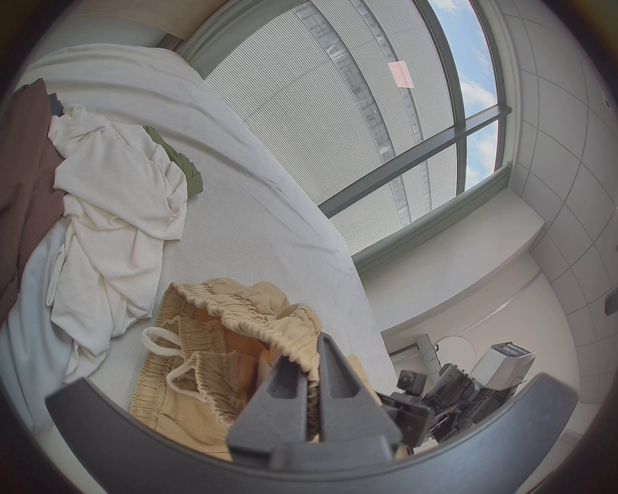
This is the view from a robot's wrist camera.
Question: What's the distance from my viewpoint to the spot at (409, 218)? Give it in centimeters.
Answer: 172.8

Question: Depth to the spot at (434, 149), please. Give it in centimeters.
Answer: 109.3

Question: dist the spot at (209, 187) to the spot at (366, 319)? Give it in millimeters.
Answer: 929

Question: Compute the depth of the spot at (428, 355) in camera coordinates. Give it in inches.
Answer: 60.2

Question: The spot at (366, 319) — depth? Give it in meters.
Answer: 0.856

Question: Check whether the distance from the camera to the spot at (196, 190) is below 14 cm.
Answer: No.

